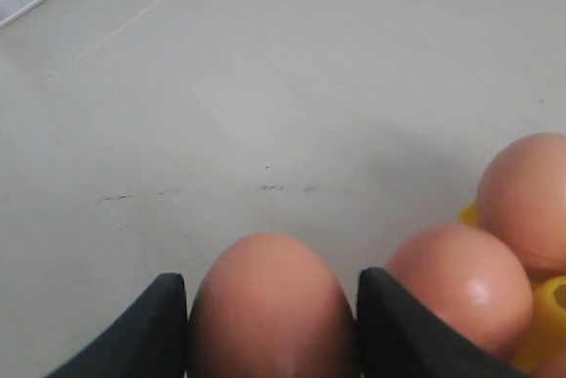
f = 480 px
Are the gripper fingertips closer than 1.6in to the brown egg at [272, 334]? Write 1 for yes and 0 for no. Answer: 1
